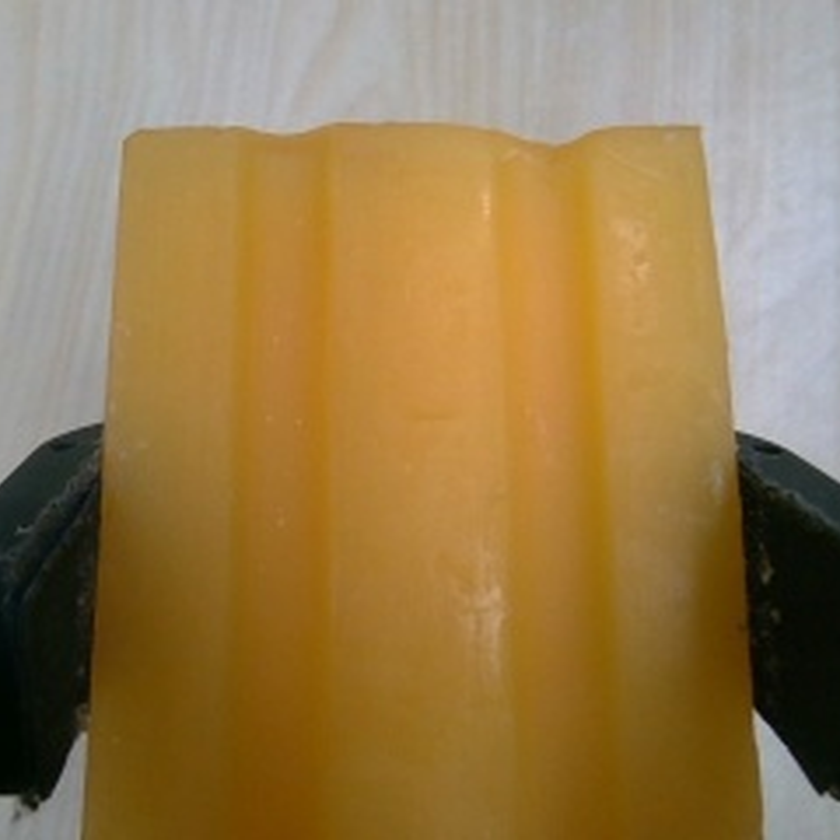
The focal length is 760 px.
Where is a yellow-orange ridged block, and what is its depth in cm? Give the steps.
Location: (421, 642)
Endpoints: (106, 483), (733, 483)
Span in pixels = 733 − 106 = 627 px
True span ≈ 6.7 cm
Distance from the camera = focal length × true span / span in pixels = 760 × 6.7 / 627 = 8.1 cm
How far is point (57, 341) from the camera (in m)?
0.225
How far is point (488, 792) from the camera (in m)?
0.075
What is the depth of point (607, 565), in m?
0.079
